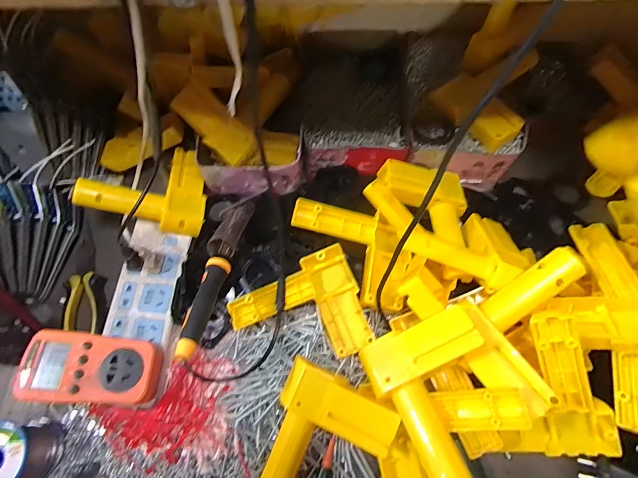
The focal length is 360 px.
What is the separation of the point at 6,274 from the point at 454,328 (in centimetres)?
48.7

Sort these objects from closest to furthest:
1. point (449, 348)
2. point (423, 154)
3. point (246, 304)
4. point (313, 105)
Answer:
point (449, 348) < point (246, 304) < point (423, 154) < point (313, 105)

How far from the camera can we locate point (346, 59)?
0.561 metres

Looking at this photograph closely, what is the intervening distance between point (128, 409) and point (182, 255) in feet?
0.589

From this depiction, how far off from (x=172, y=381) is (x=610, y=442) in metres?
0.433

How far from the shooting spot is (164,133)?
1.544 feet

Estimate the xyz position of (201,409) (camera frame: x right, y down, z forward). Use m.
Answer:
(-0.128, 0.184, 0.388)

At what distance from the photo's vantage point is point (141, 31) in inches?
9.59

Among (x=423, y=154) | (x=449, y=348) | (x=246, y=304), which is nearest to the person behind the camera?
(x=449, y=348)

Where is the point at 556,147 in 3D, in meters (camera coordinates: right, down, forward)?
(0.345, -0.135, 0.549)

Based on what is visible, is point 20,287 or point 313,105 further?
point 313,105

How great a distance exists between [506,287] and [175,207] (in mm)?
380

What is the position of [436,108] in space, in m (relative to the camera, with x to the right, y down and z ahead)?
(0.153, -0.171, 0.486)

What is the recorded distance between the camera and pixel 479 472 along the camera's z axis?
1.168 ft

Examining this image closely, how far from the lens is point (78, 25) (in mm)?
494

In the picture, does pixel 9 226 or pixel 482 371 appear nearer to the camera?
pixel 482 371

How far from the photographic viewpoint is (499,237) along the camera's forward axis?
0.427 meters

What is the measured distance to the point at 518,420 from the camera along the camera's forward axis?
0.315m

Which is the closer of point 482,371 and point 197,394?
point 482,371

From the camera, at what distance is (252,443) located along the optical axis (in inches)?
15.13

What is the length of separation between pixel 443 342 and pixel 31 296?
488 millimetres

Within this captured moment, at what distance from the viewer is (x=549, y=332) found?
33.7 centimetres

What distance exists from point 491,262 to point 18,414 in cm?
56.8
